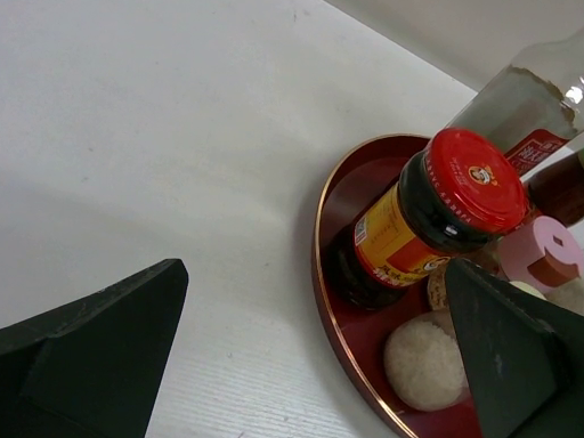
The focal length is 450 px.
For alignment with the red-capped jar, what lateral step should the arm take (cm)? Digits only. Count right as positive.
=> +7.1
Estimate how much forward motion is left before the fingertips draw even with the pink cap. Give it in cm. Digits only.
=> 8.1
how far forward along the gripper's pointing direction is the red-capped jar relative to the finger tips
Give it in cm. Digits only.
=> 7.1
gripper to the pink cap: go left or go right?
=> right
